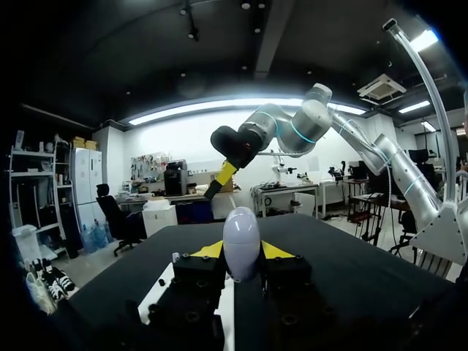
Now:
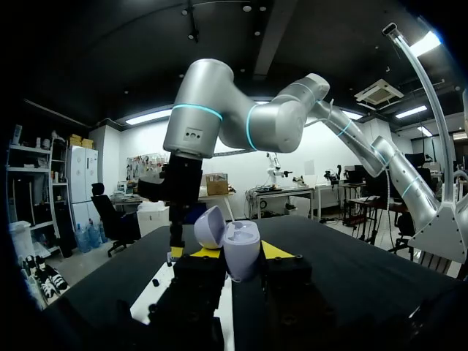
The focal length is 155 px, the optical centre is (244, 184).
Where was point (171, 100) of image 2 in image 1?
[173, 99]
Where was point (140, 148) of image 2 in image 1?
[144, 148]
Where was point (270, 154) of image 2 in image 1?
[274, 151]
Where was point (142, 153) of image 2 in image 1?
[146, 153]
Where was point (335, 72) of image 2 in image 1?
[336, 66]
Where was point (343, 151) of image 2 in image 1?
[347, 148]
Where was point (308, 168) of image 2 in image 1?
[313, 164]
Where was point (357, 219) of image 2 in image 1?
[361, 215]
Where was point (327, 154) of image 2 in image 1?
[331, 150]
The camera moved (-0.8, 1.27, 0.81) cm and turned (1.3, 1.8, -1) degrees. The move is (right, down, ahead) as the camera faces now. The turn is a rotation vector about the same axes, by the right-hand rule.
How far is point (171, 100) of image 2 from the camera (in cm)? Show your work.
Match in image 1: (173, 99)
Lens distortion: too large to triangulate
Depth ≈ 258.3 cm
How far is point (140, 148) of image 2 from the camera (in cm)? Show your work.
Match in image 1: (144, 148)
Lens distortion: too large to triangulate
Depth ≈ 298.2 cm
